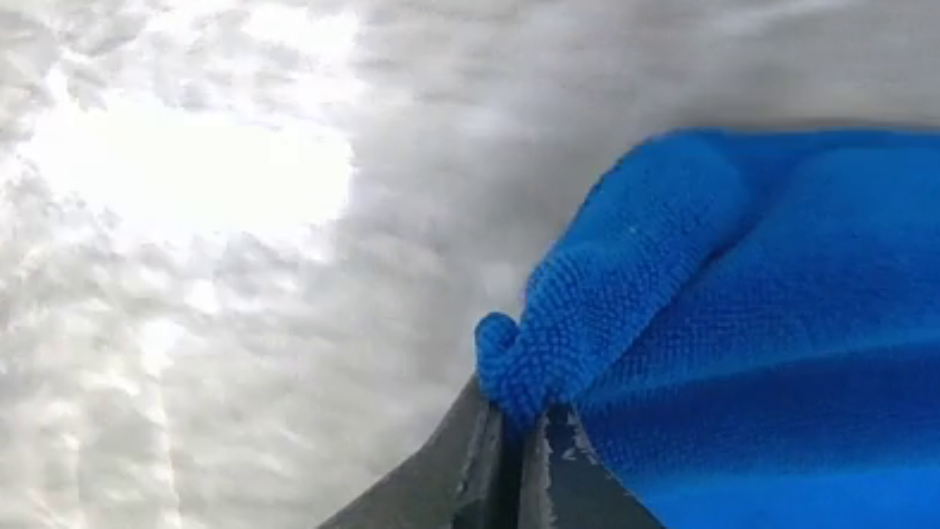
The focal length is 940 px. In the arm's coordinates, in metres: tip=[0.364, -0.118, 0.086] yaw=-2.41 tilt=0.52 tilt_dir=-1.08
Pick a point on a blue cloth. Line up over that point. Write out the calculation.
Blue cloth: at (869, 356)
Where the gripper would land: (497, 252)
Gap right in the image ≈ 0.082 m
Gap up in the image ≈ -0.020 m
Image right, in the arm's axes = (cos(yaw), sin(yaw)) = (cos(-2.41), sin(-2.41)) = (-0.744, -0.668)
Image up, in the arm's axes = (-sin(yaw), cos(yaw)) = (0.668, -0.744)
Move = gap right × image right + gap up × image up = 0.082 × (-0.744, -0.668) + (-0.020) × (0.668, -0.744) = (-0.074, -0.040) m
New position = tip + move = (0.364, -0.118) + (-0.074, -0.040) = (0.290, -0.158) m
Length of the move = √((-0.074)² + (-0.040)²) = 0.084 m
Lined up before moving (within 0.02 m)? 0.084 ≥ 0.02, so no
